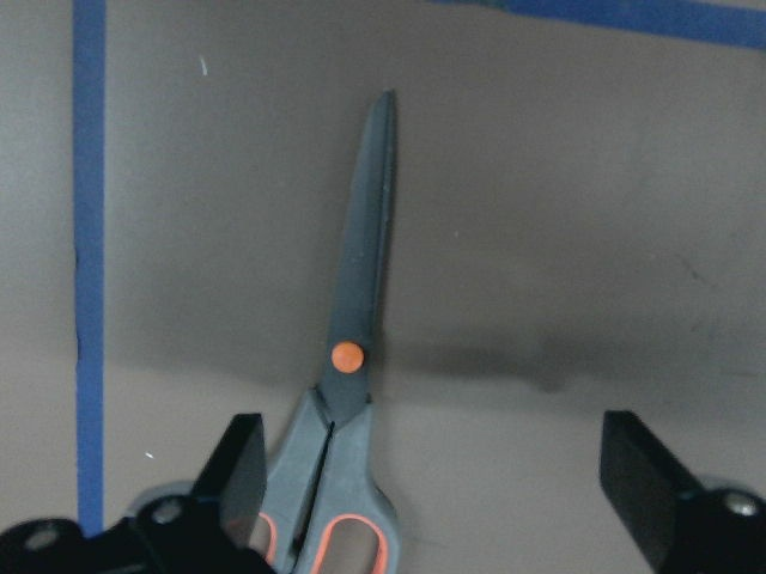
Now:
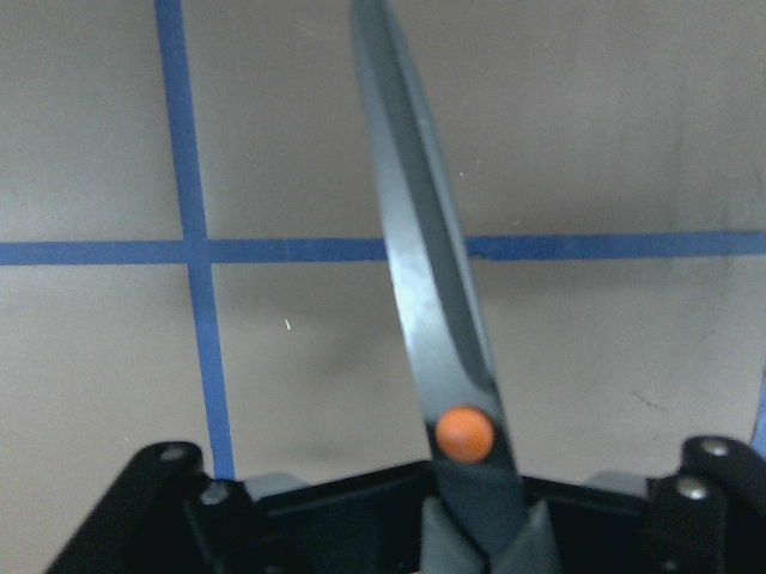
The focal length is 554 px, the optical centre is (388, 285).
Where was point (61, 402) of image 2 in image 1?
out of view
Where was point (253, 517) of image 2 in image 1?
on the gripper
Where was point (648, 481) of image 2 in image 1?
on the gripper
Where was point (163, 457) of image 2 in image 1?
on the gripper
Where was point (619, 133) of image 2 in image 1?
out of view
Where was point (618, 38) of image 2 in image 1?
out of view
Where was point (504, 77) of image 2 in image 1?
out of view
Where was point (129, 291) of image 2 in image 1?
out of view
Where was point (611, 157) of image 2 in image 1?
out of view
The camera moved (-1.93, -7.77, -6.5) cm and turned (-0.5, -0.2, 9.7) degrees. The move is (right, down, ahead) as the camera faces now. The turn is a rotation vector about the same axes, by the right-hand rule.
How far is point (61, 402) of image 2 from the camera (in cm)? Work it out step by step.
Match in image 1: out of view, so can't triangulate
Depth by eye ≈ 23.7 cm
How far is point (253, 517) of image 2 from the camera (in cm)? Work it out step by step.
Match in image 1: it moves with the camera, so can't triangulate
Depth by eye ≈ 10.0 cm
